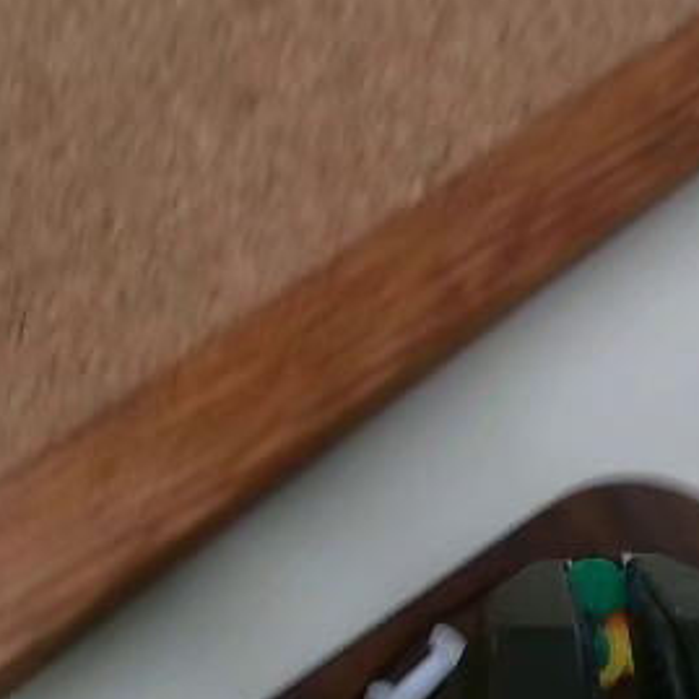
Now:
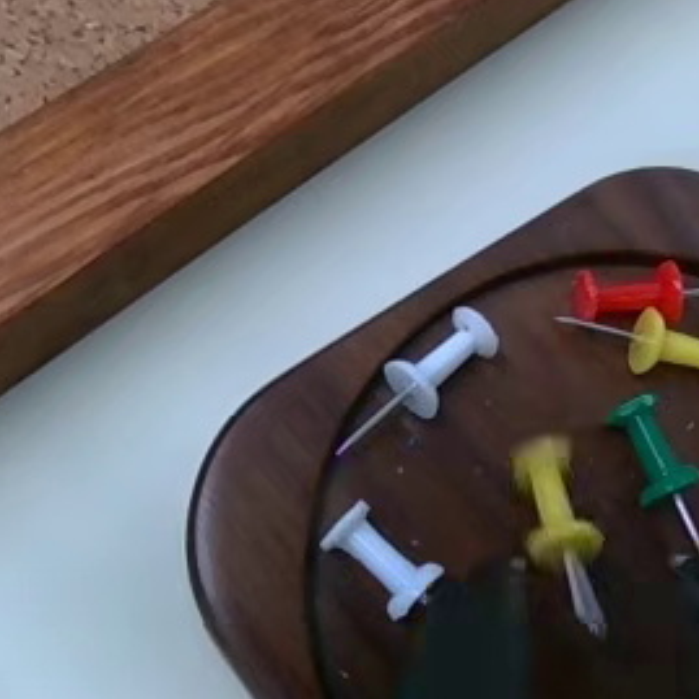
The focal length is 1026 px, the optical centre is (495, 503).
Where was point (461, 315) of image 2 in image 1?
[439, 632]
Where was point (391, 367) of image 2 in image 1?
[372, 689]
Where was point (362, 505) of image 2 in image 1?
out of view
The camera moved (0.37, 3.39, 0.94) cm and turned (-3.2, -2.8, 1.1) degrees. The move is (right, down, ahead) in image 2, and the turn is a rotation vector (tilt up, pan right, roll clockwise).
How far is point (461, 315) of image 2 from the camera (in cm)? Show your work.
In image 1: (439, 632)
Lens distortion: small
Corrected for the turn = (439, 632) rotated by (3.2, 2.8, -1.1) degrees = (491, 575)
Parallax in y = 575 - 315 = 260 px
Pixels from centre = 575 - 503 = 72 px
Depth = (focal length * move down - pixels from centre * move ahead) / parallax = (1026 * 3.39 - 72 * 0.94) / 260 = (3478.14 - 67.68) / 260 = 3410.46 / 260 = 13.1 cm
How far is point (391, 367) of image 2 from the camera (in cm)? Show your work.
In image 1: (372, 689)
Lens distortion: small
Corrected for the turn = (372, 689) rotated by (3.2, 2.8, -1.1) degrees = (426, 631)
Parallax in y = 631 - 367 = 264 px
Pixels from centre = 631 - 503 = 128 px
Depth = (focal length * move down - pixels from centre * move ahead) / parallax = (1026 * 3.39 - 128 * 0.94) / 264 = (3478.14 - 120.32) / 264 = 3357.82 / 264 = 12.7 cm
